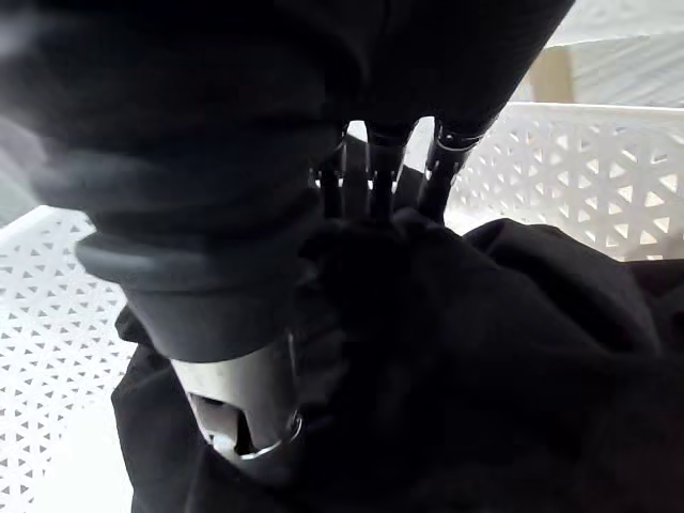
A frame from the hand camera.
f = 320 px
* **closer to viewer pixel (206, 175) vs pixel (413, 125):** pixel (206, 175)
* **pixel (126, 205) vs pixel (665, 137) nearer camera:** pixel (126, 205)
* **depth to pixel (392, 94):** 3 inches
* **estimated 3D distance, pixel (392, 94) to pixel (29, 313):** 9 inches
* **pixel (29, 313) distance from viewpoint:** 7 inches
